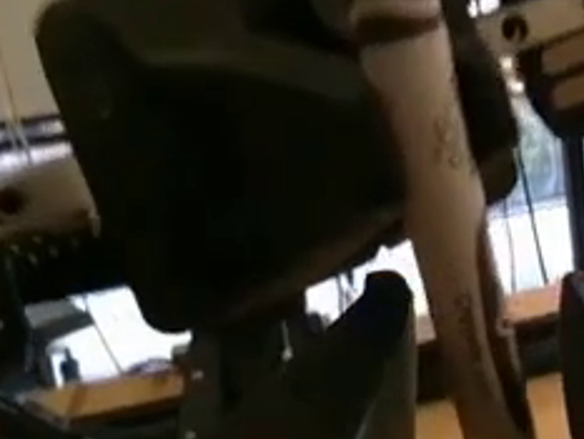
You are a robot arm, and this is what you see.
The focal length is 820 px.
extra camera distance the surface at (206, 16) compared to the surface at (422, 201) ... 4.9 centimetres.
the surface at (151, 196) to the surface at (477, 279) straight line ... 6.6 centimetres.
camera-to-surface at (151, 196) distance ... 13.4 centimetres.
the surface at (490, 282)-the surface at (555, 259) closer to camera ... The surface at (490, 282).
